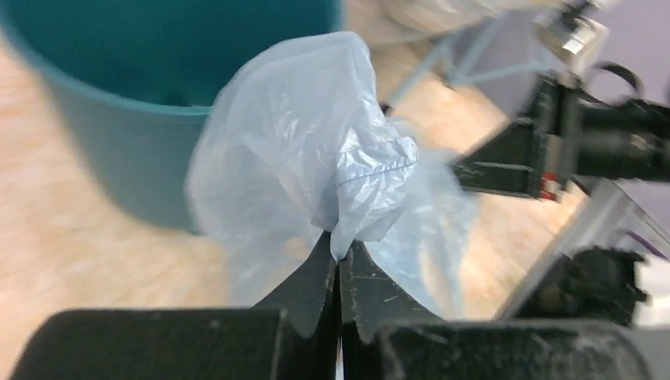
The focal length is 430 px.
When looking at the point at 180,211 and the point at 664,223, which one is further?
the point at 664,223

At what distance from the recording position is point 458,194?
36.3cm

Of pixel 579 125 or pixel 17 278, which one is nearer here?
pixel 579 125

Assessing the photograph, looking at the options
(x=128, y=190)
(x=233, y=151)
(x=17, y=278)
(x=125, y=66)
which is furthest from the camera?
(x=125, y=66)

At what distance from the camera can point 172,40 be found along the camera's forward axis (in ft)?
1.589

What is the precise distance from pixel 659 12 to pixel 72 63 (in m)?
0.709

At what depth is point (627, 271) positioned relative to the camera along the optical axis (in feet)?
1.498

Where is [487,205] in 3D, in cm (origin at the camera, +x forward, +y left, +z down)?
(64.6, -23.2, 2.3)

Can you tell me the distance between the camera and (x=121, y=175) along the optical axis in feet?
1.161

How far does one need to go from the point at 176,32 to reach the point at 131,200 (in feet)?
0.660

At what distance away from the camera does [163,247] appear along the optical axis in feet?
1.594

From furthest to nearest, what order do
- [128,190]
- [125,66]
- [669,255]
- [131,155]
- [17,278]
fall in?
[669,255] → [125,66] → [17,278] → [128,190] → [131,155]

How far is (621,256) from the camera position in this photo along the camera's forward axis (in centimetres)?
47.1

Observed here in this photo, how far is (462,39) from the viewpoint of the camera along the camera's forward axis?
72.6 centimetres

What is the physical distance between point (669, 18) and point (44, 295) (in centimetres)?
81.7

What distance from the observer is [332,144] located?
12.2cm

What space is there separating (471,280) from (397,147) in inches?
20.03

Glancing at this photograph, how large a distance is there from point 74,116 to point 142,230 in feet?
0.754

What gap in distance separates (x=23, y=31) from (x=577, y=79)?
401mm

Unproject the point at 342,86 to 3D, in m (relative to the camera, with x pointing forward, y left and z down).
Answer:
(0.129, -0.002, -0.031)

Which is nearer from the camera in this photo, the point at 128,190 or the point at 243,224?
the point at 243,224

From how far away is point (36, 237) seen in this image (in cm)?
45.3

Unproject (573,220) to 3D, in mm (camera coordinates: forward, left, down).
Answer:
(680, -385, 49)
